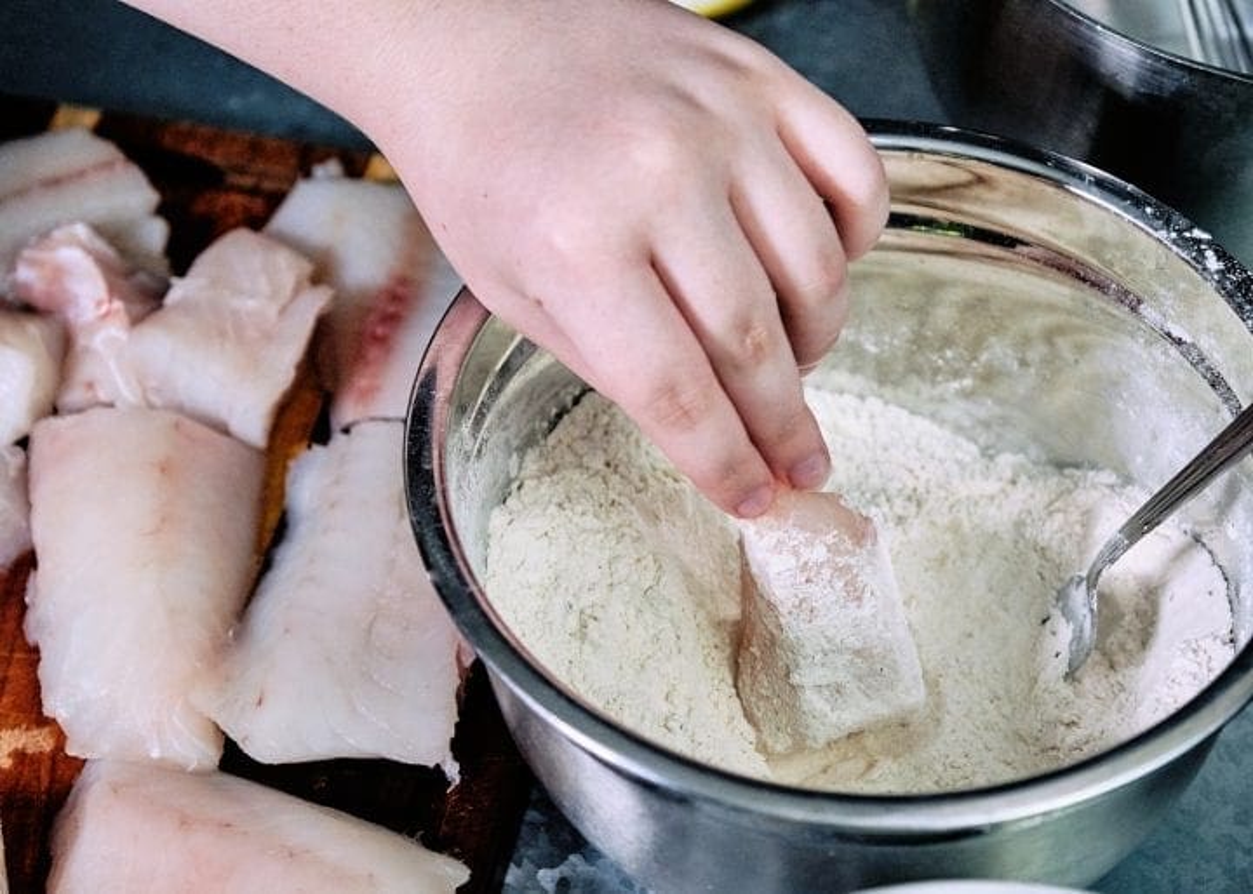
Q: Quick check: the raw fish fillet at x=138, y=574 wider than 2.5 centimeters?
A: Yes
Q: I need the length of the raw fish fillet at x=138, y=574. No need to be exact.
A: It comes to about 10 centimeters.
